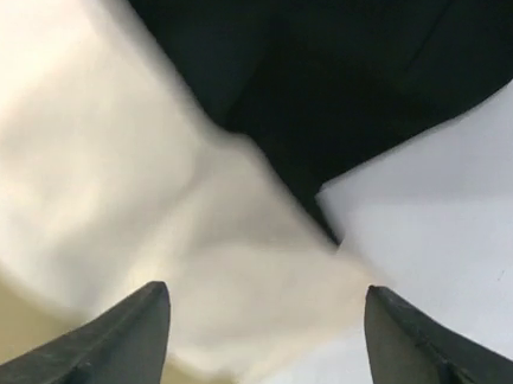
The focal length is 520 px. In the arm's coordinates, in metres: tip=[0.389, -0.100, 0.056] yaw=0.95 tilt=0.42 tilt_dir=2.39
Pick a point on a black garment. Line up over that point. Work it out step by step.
Black garment: pixel (337, 46)
Spot straight below the gripper: (260, 228)
Gap right in the image: about 0.024 m
Gap up in the image: about 0.064 m
Image right, in the arm's axes = (cos(yaw), sin(yaw)) = (cos(0.95), sin(0.95)) = (0.582, 0.813)
Image up, in the arm's axes = (-sin(yaw), cos(yaw)) = (-0.813, 0.582)
Move = gap right * image right + gap up * image up = 0.024 * (0.582, 0.813) + 0.064 * (-0.813, 0.582) = (-0.038, 0.057) m
New position = tip + move = (0.389, -0.100) + (-0.038, 0.057) = (0.351, -0.043) m
Distance to move = sqrt((-0.038)^2 + 0.057^2) = 0.069 m
Lined up to begin with (within 0.02 m)? 0.069 >= 0.02, so no
